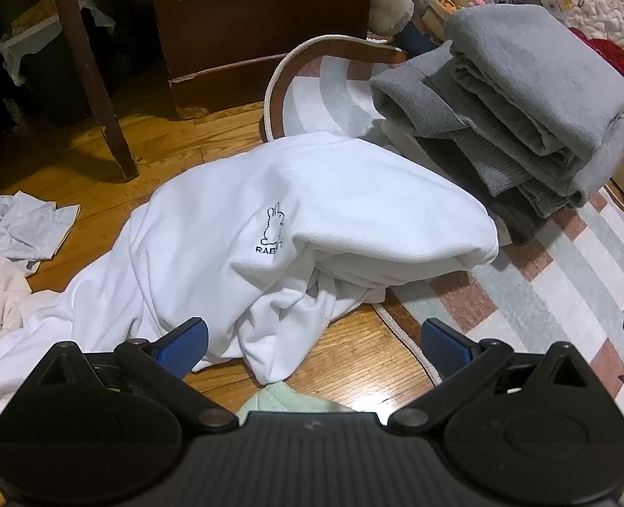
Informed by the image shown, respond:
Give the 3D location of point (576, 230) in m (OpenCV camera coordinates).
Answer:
(0.402, -0.034, 0.395)

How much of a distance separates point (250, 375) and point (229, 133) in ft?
1.152

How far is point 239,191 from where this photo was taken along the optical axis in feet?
0.965

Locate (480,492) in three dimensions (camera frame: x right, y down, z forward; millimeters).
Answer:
(28, 40, 40)

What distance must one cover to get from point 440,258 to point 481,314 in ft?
0.374

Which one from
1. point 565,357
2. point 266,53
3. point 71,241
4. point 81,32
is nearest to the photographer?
point 565,357

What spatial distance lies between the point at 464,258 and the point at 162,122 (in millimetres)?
488

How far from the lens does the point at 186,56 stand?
39.1cm

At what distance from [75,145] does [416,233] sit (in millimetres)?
566

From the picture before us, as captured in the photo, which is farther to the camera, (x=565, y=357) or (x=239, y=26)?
(x=239, y=26)

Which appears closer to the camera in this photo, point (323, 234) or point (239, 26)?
point (323, 234)

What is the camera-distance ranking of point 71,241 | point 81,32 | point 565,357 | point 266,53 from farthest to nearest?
point 266,53, point 71,241, point 81,32, point 565,357

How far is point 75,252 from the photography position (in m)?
0.348

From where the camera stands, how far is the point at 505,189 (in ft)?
1.010

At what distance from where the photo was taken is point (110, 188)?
0.408 m

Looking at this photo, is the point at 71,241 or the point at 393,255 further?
the point at 71,241

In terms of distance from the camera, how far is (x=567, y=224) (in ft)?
1.311

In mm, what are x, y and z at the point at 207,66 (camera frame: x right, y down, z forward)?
(-154, -274, 424)

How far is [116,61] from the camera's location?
20.39 inches

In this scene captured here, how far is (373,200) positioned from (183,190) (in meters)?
0.191

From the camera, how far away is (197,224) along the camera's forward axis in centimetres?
29.4

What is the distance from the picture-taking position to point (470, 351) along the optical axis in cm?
9.8

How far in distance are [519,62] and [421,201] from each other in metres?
0.184
